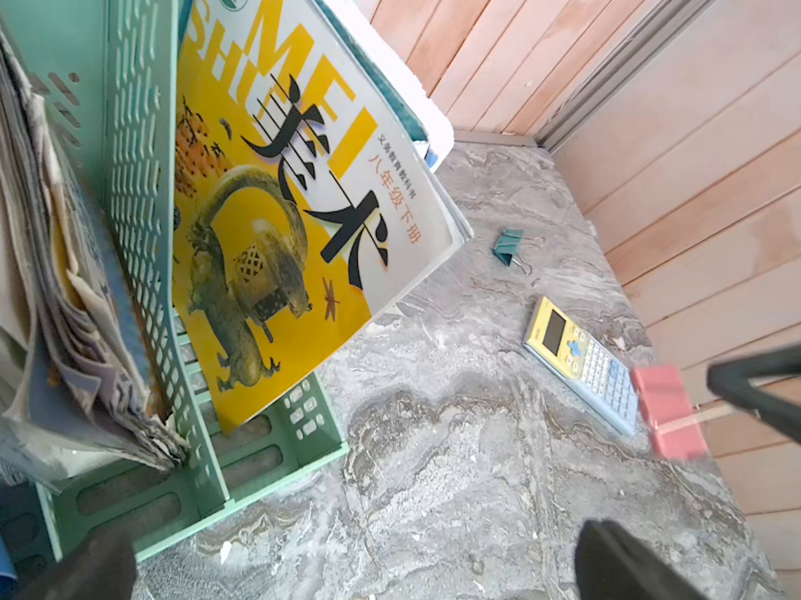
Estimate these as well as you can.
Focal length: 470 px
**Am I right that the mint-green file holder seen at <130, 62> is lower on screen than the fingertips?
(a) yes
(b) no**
(b) no

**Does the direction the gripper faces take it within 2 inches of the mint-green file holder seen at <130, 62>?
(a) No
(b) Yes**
(a) No

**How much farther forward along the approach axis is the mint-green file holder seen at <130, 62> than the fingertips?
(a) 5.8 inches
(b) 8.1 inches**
(b) 8.1 inches

